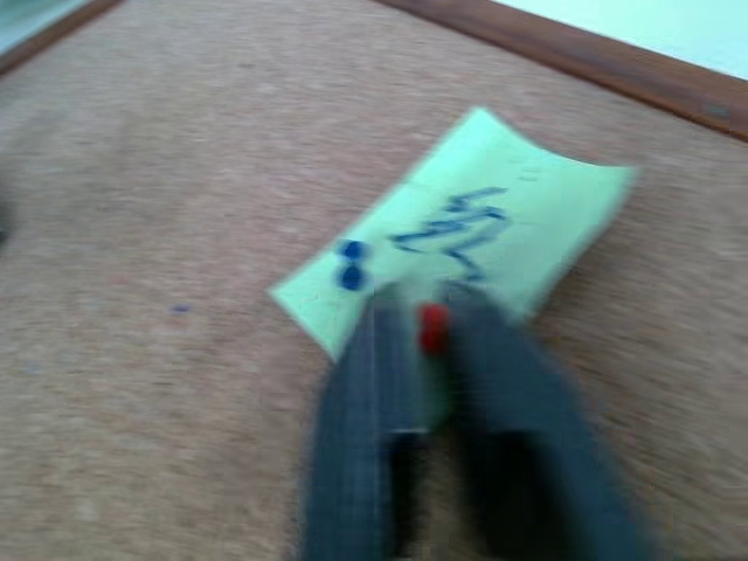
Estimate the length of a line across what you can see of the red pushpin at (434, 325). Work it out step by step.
Actual span: about 1.0 cm
Edges: (434, 304), (434, 355)
Apparent span = 355 - 304 = 51 px
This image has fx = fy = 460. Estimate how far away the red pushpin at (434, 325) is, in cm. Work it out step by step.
Distance from the camera = focal length * actual span / apparent span = 460 * 1.0 / 51 = 9.0 cm
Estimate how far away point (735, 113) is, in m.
0.12
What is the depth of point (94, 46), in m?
0.22
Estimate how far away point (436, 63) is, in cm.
15.4
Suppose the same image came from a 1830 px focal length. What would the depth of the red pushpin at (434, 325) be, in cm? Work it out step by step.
Distance from the camera = focal length * actual span / apparent span = 1830 * 1.0 / 51 = 35.9 cm
